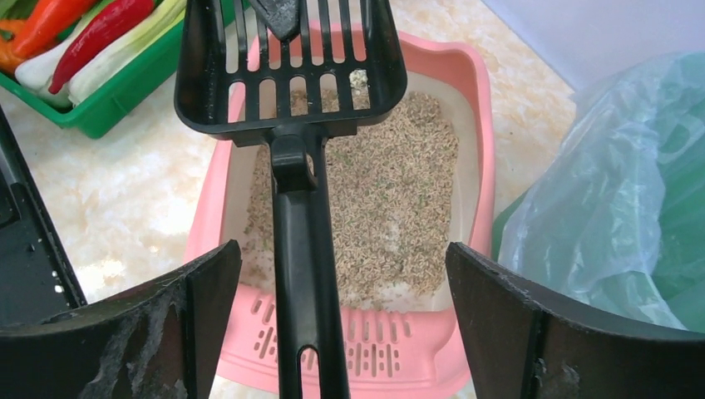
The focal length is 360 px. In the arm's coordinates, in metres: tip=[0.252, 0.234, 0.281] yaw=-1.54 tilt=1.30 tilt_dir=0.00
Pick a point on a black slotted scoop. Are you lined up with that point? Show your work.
Black slotted scoop: at (319, 319)
Where the gripper would land if lowered vertically: (319, 323)
Gap right in the picture ≈ -0.009 m
Gap up in the picture ≈ -0.030 m
Picture right, in the arm's axes = (cos(yaw), sin(yaw)) = (cos(-1.54), sin(-1.54)) = (0.031, -1.000)
Picture up, in the arm's axes = (-sin(yaw), cos(yaw)) = (1.000, 0.031)
Move = gap right × picture right + gap up × picture up = -0.009 × (0.031, -1.000) + (-0.030) × (1.000, 0.031) = (-0.030, 0.008) m
Target = tip + move = (0.252, 0.234) + (-0.030, 0.008) = (0.222, 0.242) m
Length of the move = √((-0.030)² + 0.008²) = 0.031 m
Lined up (within 0.02 m)? 0.031 ≥ 0.02, so no
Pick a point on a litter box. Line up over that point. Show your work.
Litter box: at (407, 362)
Where the gripper would land if lowered vertically: (319, 323)
Gap right in the picture ≈ 0.072 m
Gap up in the picture ≈ -0.039 m
Picture right, in the arm's axes = (cos(yaw), sin(yaw)) = (cos(-1.54), sin(-1.54)) = (0.031, -1.000)
Picture up, in the arm's axes = (-sin(yaw), cos(yaw)) = (1.000, 0.031)
Move = gap right × picture right + gap up × picture up = 0.072 × (0.031, -1.000) + (-0.039) × (1.000, 0.031) = (-0.037, -0.073) m
Target = tip + move = (0.252, 0.234) + (-0.037, -0.073) = (0.215, 0.161) m
Length of the move = √((-0.037)² + (-0.073)²) = 0.082 m
Already lined up (within 0.02 m)? 0.082 ≥ 0.02, so no
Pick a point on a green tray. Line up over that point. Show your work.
Green tray: at (99, 112)
Where the gripper would land if lowered vertically: (319, 323)
Gap right in the picture ≈ -0.269 m
Gap up in the picture ≈ 0.225 m
Picture right, in the arm's axes = (cos(yaw), sin(yaw)) = (cos(-1.54), sin(-1.54)) = (0.031, -1.000)
Picture up, in the arm's axes = (-sin(yaw), cos(yaw)) = (1.000, 0.031)
Move = gap right × picture right + gap up × picture up = -0.269 × (0.031, -1.000) + 0.225 × (1.000, 0.031) = (0.217, 0.276) m
Target = tip + move = (0.252, 0.234) + (0.217, 0.276) = (0.469, 0.510) m
Length of the move = √(0.217² + 0.276²) = 0.351 m
Already lined up (within 0.02 m)? 0.351 ≥ 0.02, so no
